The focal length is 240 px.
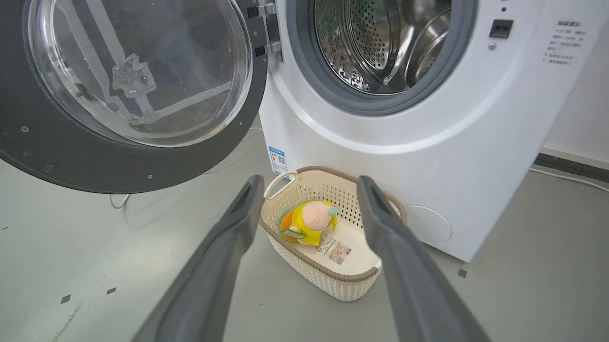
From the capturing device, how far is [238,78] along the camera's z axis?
518 mm

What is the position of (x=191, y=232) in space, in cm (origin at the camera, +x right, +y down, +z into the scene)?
(-33.7, 19.0, 69.6)

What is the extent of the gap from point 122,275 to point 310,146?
608mm

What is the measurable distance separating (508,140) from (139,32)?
614 millimetres

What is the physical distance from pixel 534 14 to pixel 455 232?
15.42 inches

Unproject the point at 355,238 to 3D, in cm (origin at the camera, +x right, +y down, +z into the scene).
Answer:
(13.7, 18.2, 61.0)

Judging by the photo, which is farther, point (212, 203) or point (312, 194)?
point (212, 203)

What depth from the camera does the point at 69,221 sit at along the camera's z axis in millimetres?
794

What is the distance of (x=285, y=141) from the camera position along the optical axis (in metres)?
0.684

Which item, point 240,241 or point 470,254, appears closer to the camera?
point 240,241

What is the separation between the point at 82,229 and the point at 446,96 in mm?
1095

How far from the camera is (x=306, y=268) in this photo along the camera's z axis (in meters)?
0.465

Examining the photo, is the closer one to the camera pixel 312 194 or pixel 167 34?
pixel 167 34

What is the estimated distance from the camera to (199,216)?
2.437 ft

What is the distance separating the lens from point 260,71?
52.9cm

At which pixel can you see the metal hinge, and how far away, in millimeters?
(271, 29), 506 millimeters

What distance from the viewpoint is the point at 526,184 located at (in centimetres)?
70.6

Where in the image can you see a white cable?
[116,204]

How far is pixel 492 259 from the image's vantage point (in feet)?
1.759

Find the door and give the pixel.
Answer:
(95, 166)
